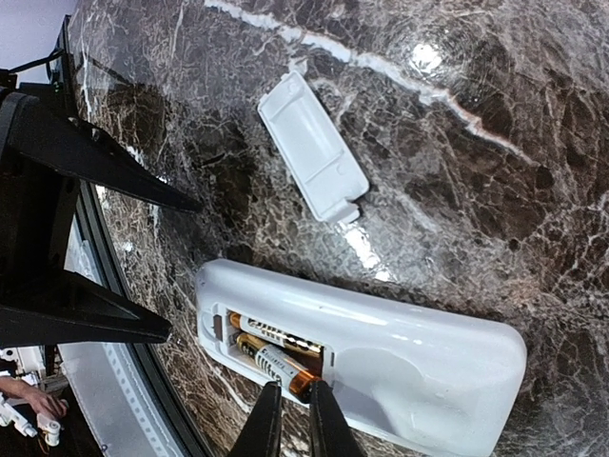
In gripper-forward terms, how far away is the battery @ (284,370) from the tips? About 0.9 centimeters.
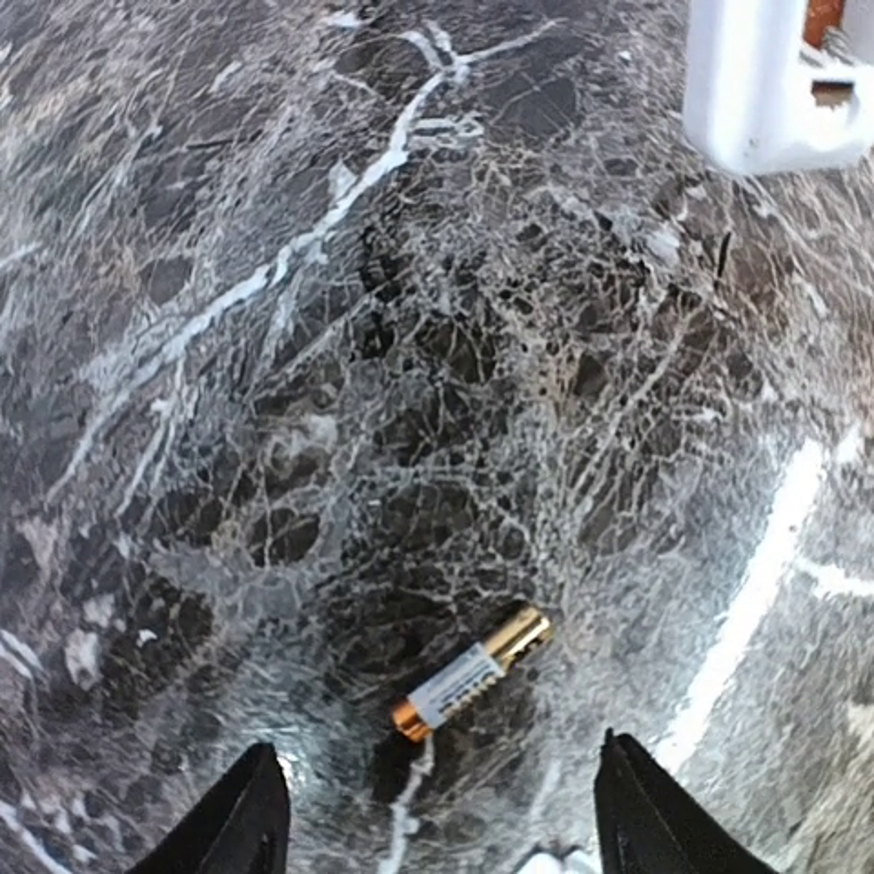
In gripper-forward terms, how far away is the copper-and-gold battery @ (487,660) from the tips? About 4.3 centimeters.
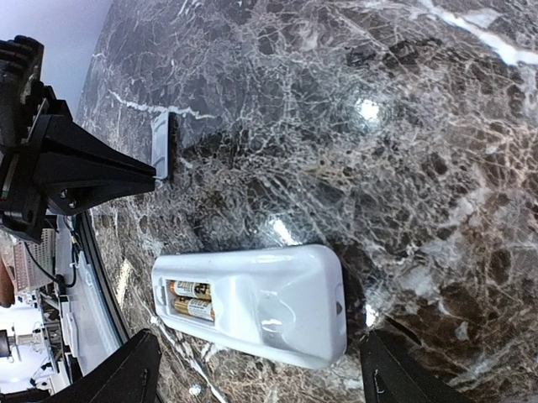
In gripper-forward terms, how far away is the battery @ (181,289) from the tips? About 5.2 centimeters.
